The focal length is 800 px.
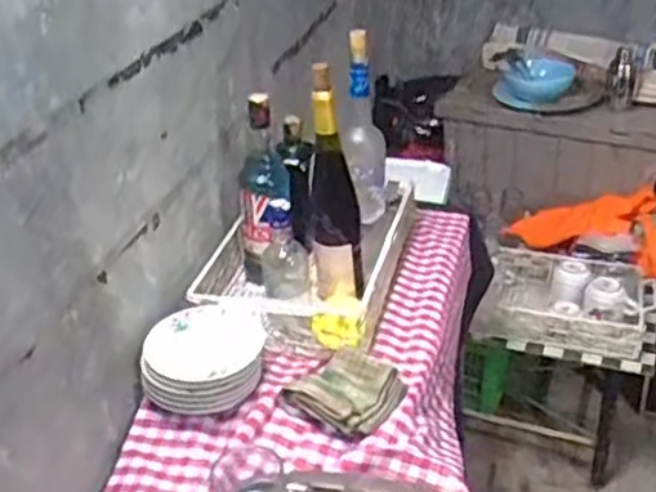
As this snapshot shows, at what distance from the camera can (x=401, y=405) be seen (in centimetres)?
98.9

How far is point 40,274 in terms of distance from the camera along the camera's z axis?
82.1 centimetres

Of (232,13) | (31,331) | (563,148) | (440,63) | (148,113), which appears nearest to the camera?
(31,331)

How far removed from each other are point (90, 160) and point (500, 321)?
104.5 centimetres

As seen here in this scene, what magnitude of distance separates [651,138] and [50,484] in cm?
165.0

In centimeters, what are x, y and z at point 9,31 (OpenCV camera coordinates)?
(-28.9, -19.5, 72.9)

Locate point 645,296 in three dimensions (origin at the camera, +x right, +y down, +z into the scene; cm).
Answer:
(69.1, 11.1, 171.9)

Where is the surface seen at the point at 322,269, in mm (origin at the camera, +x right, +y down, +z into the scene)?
(-7, 34, 1146)

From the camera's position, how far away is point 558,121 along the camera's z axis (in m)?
1.99

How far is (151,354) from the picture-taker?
3.274ft

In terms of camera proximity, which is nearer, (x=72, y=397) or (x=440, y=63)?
(x=72, y=397)

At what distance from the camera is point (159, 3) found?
995 mm

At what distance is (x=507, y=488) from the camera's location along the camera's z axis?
1.90 meters

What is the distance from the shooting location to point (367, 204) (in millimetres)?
1209

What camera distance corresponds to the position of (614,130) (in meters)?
1.92

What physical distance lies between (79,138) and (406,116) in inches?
57.25

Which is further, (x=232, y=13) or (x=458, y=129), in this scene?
(x=458, y=129)

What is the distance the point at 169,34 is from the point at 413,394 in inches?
22.12

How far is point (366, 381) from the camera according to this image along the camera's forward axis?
100.7 centimetres

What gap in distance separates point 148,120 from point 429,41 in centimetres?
135.0

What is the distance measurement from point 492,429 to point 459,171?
63.7 centimetres

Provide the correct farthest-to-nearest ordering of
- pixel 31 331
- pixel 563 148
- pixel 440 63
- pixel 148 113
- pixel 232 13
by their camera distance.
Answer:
pixel 440 63
pixel 563 148
pixel 232 13
pixel 148 113
pixel 31 331

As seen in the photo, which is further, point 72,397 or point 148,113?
point 148,113
